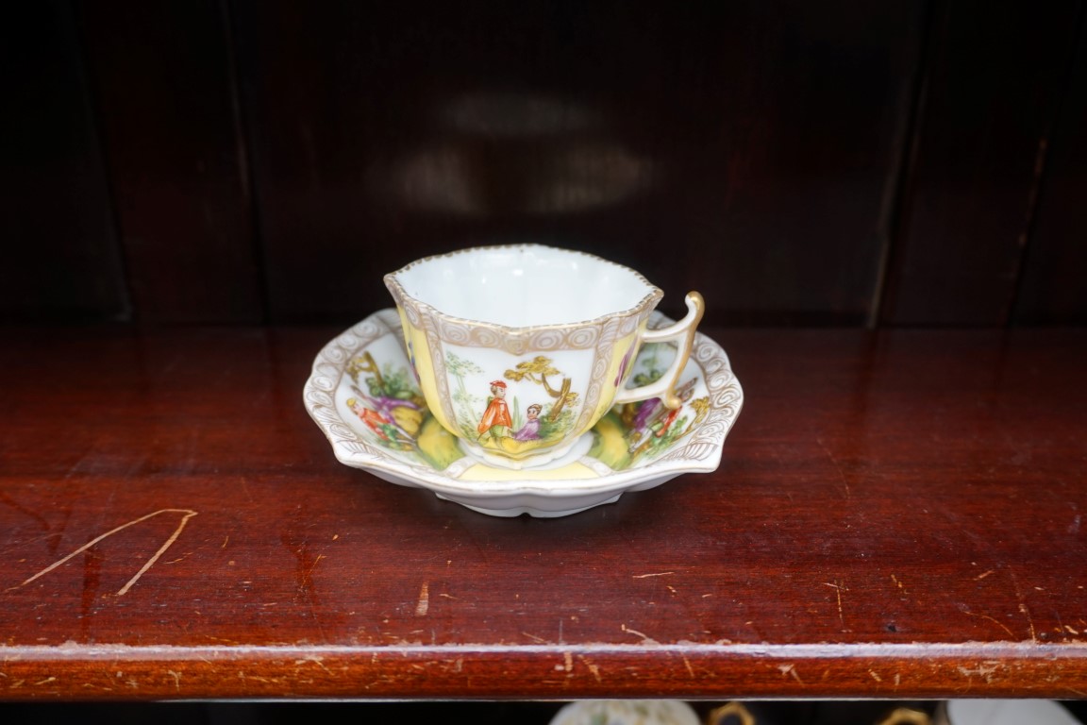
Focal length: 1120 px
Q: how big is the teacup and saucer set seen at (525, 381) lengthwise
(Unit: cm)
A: 13.4
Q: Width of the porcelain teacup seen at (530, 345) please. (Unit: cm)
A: 8.7
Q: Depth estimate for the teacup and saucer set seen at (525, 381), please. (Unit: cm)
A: 32.9
